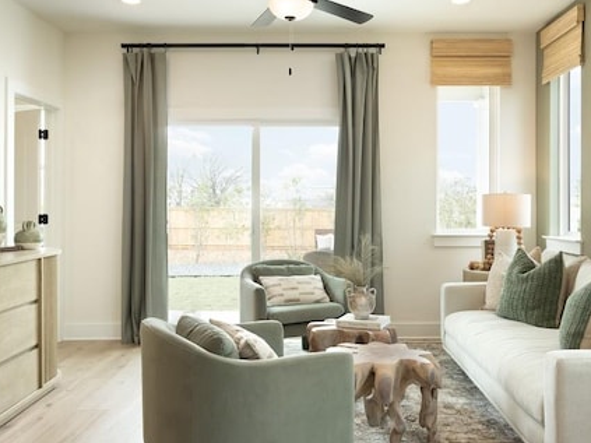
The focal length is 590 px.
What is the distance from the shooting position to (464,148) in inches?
213

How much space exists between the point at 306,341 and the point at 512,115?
2.87m

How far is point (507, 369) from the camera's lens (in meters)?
2.85

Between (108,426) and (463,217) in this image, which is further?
(463,217)

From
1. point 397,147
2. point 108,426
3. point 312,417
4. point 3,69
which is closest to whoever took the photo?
point 312,417

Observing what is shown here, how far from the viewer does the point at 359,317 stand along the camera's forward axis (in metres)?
3.67

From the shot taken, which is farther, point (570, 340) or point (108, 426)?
point (108, 426)

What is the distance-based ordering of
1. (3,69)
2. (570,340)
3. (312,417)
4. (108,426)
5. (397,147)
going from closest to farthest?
(312,417)
(570,340)
(108,426)
(3,69)
(397,147)

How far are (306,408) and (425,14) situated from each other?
12.0ft

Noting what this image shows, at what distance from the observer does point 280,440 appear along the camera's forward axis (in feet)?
7.07

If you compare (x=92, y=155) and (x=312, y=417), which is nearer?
(x=312, y=417)

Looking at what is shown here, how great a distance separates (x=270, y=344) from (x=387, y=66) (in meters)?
3.22

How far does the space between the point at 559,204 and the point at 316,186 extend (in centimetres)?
211

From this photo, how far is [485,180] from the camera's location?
17.7ft

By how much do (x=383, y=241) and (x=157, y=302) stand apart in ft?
6.80

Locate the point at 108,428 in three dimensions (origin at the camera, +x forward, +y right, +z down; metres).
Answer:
(3.28, -1.01, 1.12)

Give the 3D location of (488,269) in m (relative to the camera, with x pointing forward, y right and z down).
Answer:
(4.76, 1.57, 0.39)

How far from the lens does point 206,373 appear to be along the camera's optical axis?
2.07m

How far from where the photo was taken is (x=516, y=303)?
3712 mm

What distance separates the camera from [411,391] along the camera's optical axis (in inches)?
149

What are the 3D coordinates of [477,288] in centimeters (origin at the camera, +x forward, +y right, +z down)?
(428, 133, 49)

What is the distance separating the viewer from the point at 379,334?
3486mm

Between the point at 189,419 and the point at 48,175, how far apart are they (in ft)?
12.6
